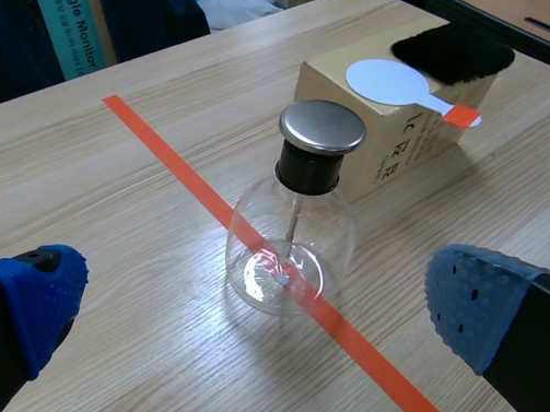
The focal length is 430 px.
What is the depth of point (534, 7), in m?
0.675
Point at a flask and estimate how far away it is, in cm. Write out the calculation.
Pixel: (291, 236)
Endpoints: (243, 195), (352, 219)
Apparent size = sqrt((352 - 243)^2 + (219 - 195)^2) = 112 px
Actual size ≈ 7.7 cm
Depth = focal length * actual size / apparent size = 430 * 7.7 / 112 = 29.6 cm
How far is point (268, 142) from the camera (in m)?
0.466
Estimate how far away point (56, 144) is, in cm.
45.2
